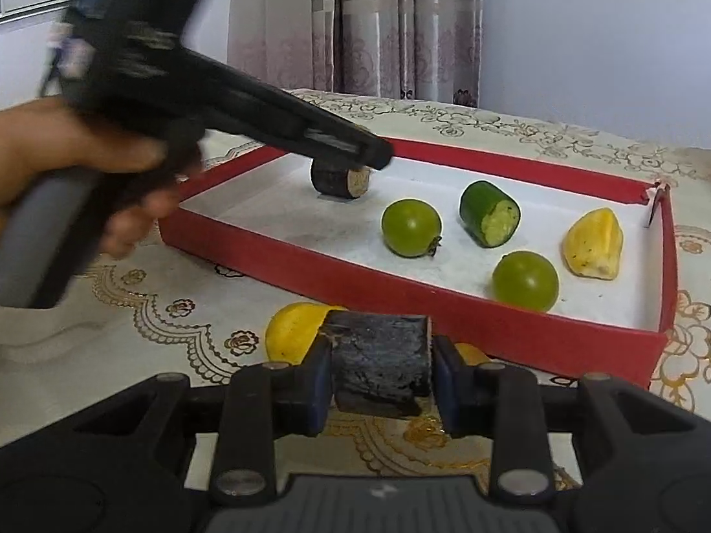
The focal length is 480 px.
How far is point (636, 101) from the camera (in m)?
0.99
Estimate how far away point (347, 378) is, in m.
0.12
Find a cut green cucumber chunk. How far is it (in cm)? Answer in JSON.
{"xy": [488, 212], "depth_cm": 29.3}
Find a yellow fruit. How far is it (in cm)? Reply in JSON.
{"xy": [592, 247], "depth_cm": 26.5}
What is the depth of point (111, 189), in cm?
17.6
